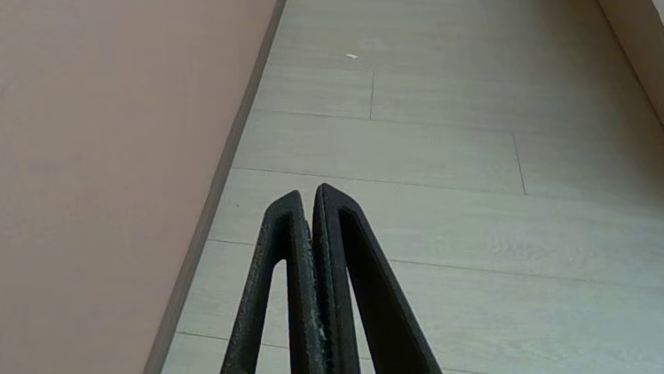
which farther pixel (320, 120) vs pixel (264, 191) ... pixel (320, 120)
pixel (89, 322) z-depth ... 55.4 centimetres
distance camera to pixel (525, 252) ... 100.4 centimetres
